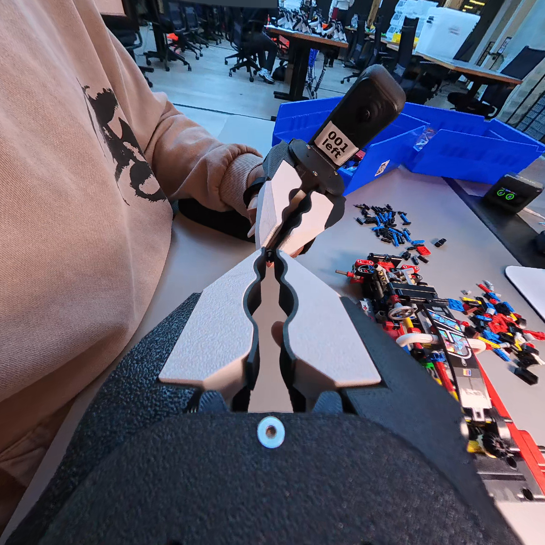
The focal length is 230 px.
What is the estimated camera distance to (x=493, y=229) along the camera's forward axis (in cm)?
45.6

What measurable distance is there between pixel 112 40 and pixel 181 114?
0.096 meters

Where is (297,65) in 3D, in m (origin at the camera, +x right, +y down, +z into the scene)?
(0.273, -2.253, 2.488)

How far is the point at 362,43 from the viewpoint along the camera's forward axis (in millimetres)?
4292

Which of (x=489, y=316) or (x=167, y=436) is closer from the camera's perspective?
(x=167, y=436)

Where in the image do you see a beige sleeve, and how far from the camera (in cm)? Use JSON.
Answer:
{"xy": [203, 174], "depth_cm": 29.2}

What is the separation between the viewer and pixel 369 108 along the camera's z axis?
192mm

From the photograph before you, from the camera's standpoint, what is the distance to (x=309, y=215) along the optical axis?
0.188 m

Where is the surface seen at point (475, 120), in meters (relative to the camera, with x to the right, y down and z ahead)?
(0.582, -0.436, 0.655)

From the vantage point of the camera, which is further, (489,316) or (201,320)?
(489,316)

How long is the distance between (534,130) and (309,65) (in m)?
3.819

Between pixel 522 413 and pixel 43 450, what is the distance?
423 millimetres

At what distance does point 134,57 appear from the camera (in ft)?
10.619

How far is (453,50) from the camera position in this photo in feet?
10.324

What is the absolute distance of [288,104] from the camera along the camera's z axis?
461 mm

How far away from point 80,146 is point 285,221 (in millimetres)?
168

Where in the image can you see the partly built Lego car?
(413, 312)

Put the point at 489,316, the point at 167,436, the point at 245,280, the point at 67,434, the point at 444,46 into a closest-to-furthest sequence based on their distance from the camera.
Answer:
the point at 167,436, the point at 245,280, the point at 67,434, the point at 489,316, the point at 444,46

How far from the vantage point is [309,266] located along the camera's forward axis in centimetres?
31.9
